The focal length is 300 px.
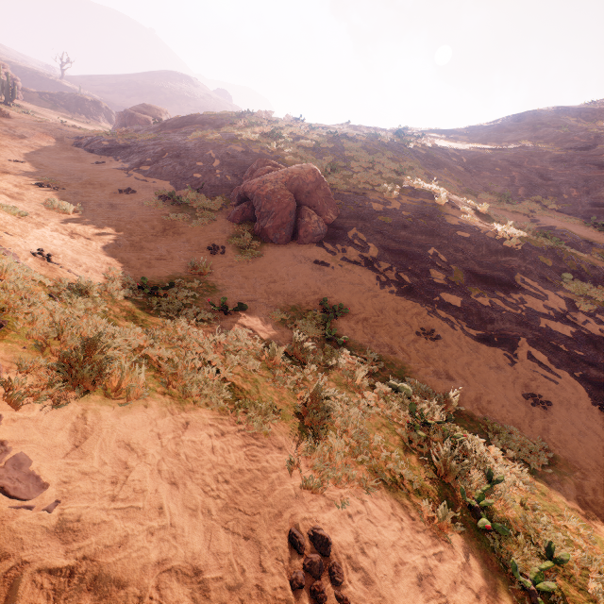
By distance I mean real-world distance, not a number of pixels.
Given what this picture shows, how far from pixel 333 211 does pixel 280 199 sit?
8.63 ft

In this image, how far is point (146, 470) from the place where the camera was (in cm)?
264

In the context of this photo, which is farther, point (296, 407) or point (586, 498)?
point (586, 498)

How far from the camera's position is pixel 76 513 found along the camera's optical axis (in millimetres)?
2102

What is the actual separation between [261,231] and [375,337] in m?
5.87

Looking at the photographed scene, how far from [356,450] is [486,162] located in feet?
81.8

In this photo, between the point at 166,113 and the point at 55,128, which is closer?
the point at 55,128

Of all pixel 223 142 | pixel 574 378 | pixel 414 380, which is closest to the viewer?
pixel 414 380

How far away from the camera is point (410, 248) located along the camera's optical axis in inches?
444

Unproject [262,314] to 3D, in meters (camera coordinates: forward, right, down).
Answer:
(7.04, -0.91, 0.30)

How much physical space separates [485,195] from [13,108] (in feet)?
144

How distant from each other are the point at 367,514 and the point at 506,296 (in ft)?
30.2

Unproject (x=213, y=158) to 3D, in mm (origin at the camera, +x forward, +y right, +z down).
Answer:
(15570, -4549, -7420)

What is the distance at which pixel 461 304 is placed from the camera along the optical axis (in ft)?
31.3

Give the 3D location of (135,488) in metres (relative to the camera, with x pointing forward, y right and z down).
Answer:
(2.48, -1.37, 1.53)

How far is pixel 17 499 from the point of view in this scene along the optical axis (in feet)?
6.58

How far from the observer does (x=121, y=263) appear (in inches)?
278

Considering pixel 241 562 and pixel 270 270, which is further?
pixel 270 270

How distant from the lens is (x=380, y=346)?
286 inches

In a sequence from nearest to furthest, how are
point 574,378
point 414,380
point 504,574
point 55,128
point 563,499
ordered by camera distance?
point 504,574, point 563,499, point 414,380, point 574,378, point 55,128

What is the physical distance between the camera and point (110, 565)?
1.96 meters

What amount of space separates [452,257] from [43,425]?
11802 millimetres

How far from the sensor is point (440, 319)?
29.9ft
